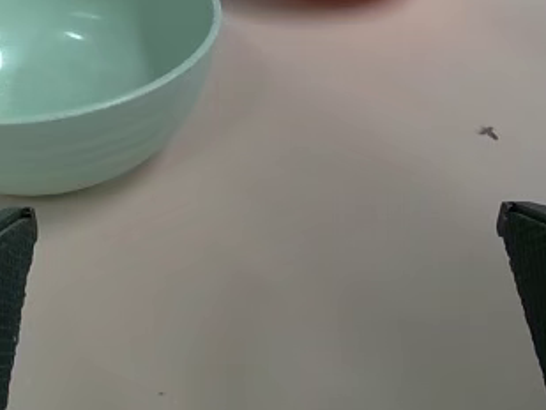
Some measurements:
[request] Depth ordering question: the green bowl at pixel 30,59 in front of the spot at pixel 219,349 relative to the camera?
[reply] No
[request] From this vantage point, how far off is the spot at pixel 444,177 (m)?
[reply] 0.264
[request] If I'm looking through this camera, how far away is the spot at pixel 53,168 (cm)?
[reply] 21.4
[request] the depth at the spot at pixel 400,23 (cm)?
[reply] 34.8
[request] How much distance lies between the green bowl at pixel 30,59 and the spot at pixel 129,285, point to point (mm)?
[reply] 125
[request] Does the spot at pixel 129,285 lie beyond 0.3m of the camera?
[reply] No
